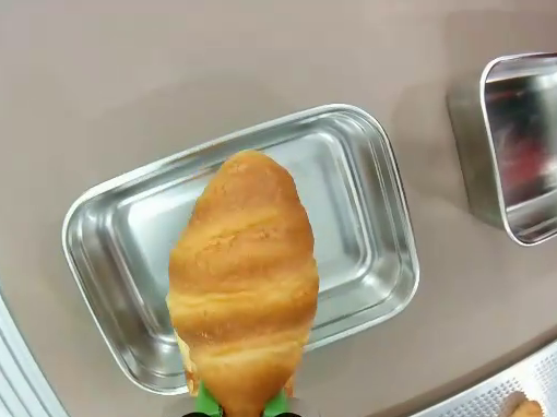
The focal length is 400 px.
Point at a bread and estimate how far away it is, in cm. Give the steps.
Location: (243, 265)
Endpoints: (169, 292), (308, 333)
Size in pixels = √((308 − 169)² + (333 − 292)²) = 145 px
Real size ≈ 4.4 cm
Distance from the camera = focal length × real size ÷ size in pixels = 400 × 4.4 ÷ 145 = 12.1 cm
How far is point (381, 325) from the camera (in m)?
0.287
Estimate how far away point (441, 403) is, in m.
0.307
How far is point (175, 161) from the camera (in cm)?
19.3
